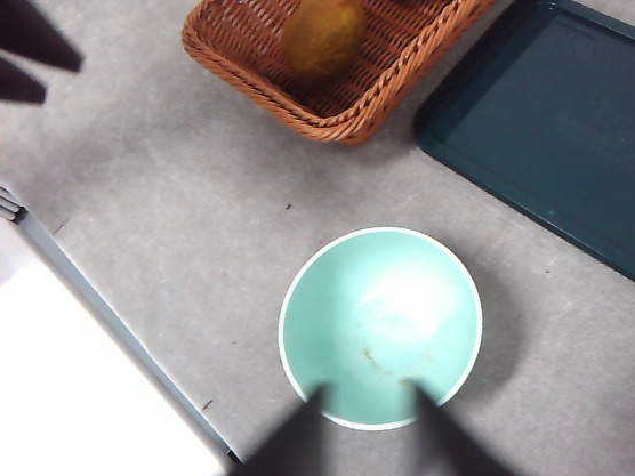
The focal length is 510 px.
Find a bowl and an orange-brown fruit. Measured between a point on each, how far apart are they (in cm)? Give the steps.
Bowl: at (380, 327), depth ≈ 35.1 cm
Orange-brown fruit: at (320, 35), depth ≈ 37.9 cm
Offset across the image ≈ 21.5 cm
Depth offset = 37.9 - 35.1 = 2.8 cm
Straight-line distance = sqrt(offset across the image^2 + depth offset^2) = sqrt(21.5^2 + 2.8^2) = 21.7 cm
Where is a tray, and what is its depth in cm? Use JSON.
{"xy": [597, 147], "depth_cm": 35.5}
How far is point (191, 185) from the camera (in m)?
0.435
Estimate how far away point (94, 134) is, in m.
0.482
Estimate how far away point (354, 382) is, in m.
0.324
